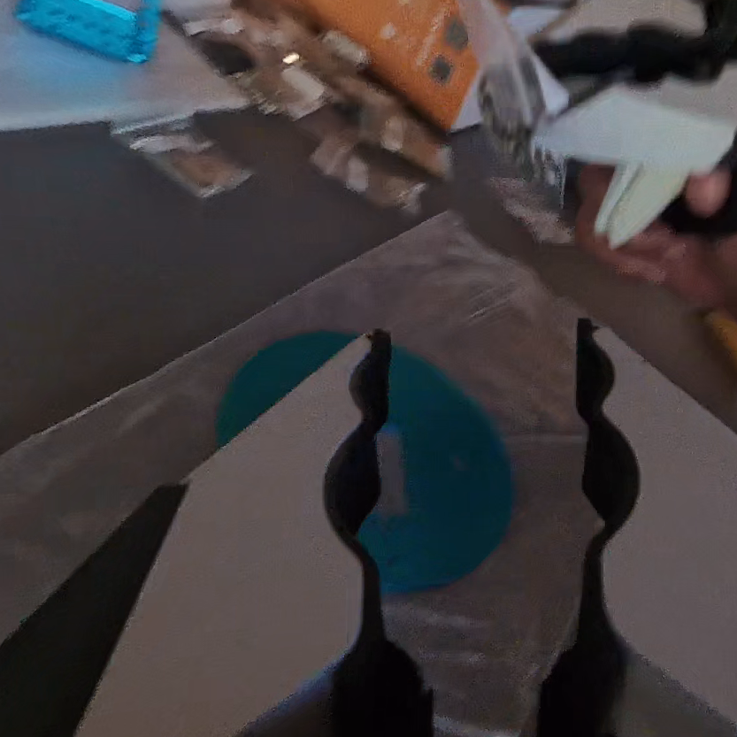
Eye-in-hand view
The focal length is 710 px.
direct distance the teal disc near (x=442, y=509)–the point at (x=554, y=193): 0.307 meters
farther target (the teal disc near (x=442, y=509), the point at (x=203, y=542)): The teal disc near (x=442, y=509)
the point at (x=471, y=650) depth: 0.234 meters
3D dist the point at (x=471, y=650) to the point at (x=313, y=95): 0.334 meters
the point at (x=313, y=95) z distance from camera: 0.441 meters
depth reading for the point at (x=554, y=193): 0.498 meters
